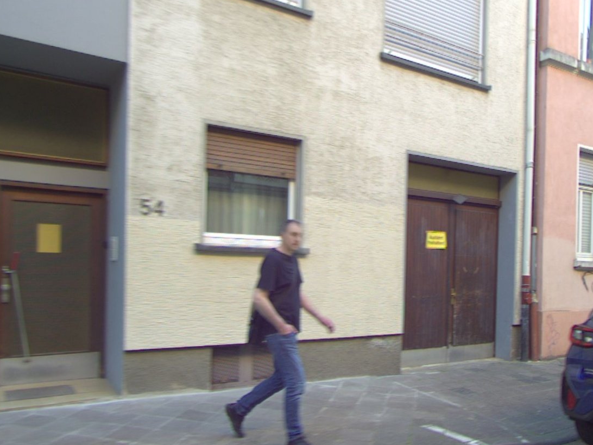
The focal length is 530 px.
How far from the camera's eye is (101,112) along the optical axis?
6218mm

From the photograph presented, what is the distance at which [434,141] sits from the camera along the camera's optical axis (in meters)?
7.64

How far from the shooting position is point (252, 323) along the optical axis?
13.6 ft

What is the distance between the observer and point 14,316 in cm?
574

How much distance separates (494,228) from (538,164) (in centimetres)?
122

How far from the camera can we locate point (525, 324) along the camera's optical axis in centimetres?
854

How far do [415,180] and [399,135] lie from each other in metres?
0.83

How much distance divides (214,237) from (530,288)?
5.42 m

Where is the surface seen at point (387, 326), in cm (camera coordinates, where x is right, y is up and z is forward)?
(123, -134, 709)

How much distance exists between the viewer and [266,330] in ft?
13.5

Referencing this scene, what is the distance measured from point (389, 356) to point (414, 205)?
2173mm

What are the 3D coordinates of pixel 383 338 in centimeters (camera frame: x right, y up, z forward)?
(118, -151, 711)

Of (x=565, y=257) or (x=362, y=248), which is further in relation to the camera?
(x=565, y=257)

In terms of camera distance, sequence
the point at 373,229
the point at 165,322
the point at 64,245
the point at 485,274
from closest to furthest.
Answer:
the point at 165,322
the point at 64,245
the point at 373,229
the point at 485,274

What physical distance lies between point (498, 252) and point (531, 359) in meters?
1.75

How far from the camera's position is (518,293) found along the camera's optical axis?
8.52m

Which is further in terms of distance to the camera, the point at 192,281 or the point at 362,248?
the point at 362,248

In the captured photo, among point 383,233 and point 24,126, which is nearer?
point 24,126

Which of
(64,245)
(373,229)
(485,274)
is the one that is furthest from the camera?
(485,274)

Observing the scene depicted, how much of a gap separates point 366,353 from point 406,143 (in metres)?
2.80

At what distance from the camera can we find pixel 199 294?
19.0 ft

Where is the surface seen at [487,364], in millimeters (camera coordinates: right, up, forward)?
(2768, -1967, 7468)

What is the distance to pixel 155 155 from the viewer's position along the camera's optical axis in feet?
18.3
